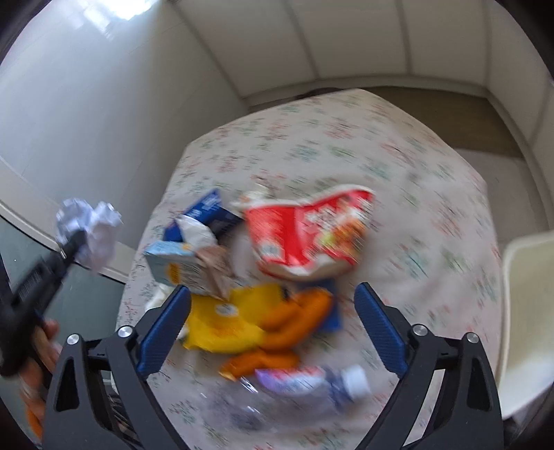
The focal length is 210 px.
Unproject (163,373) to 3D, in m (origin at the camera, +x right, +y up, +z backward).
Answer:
(-0.164, -0.218, -0.237)

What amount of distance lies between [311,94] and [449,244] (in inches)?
35.13

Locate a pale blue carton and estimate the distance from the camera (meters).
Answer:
(172, 262), 0.223 meters

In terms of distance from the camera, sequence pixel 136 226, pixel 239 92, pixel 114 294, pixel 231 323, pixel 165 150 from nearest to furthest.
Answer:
pixel 231 323 → pixel 114 294 → pixel 136 226 → pixel 165 150 → pixel 239 92

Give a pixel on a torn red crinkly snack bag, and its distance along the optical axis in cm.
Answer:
(305, 235), 21.1 cm

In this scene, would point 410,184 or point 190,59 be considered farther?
point 190,59

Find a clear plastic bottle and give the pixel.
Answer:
[301, 384]

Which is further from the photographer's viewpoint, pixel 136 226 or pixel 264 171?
pixel 136 226

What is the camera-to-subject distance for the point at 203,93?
2.291 ft

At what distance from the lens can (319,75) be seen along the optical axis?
70.7cm

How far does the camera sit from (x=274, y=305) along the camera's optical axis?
0.659 feet

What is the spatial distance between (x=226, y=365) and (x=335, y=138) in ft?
1.092

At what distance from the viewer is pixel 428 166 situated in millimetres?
235

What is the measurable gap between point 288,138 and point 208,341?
0.312 meters

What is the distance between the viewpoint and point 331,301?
180mm

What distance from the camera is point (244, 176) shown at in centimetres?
32.7

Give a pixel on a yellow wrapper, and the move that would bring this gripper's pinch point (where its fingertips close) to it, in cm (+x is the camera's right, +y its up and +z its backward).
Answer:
(221, 322), offset (-5.6, -6.5, -8.5)

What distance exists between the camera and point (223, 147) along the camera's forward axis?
391 mm

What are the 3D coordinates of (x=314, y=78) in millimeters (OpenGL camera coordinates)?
(180, 636, -725)

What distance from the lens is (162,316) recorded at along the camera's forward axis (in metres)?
0.079

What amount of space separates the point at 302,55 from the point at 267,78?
0.657ft
